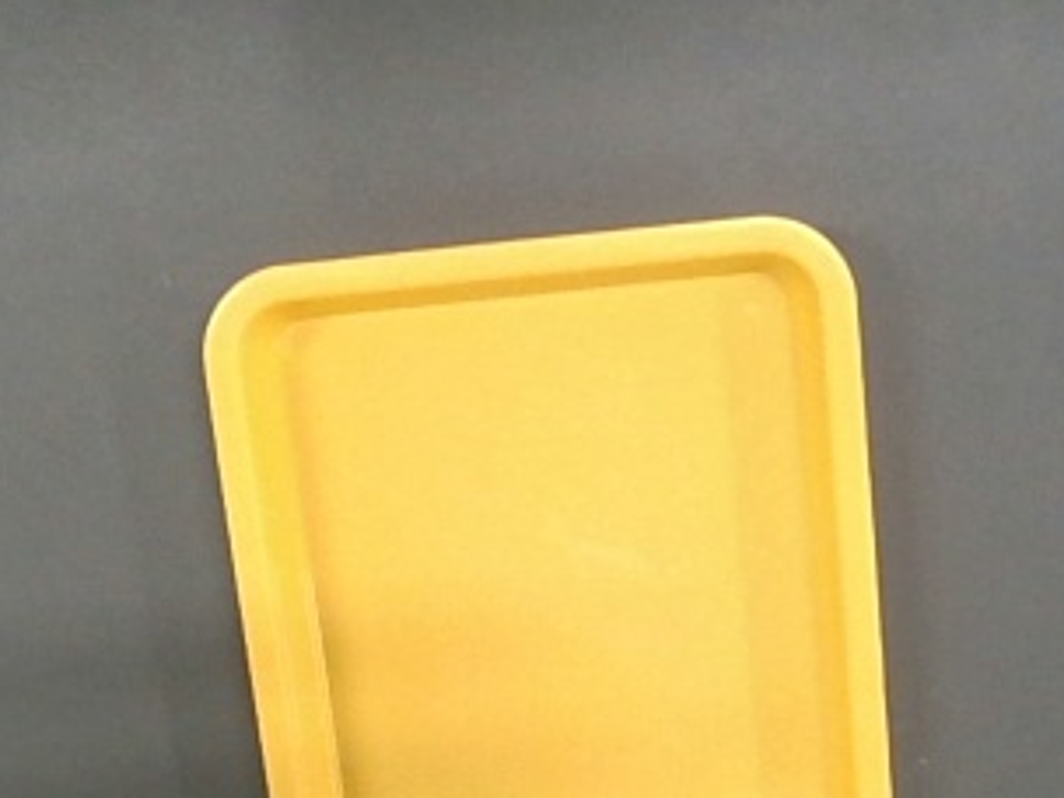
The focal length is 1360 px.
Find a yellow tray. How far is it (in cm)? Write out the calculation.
Position in the image: (547, 488)
Edge pixels: (249, 654), (872, 592)
Apparent size = √((872 − 249)² + (654 − 592)²) = 626 px
Actual size ≈ 26.3 cm
Distance from the camera = focal length × actual size / apparent size = 1360 × 26.3 / 626 = 57.1 cm
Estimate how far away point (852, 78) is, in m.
0.556
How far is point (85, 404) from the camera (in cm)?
59.0
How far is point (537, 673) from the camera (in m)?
0.599
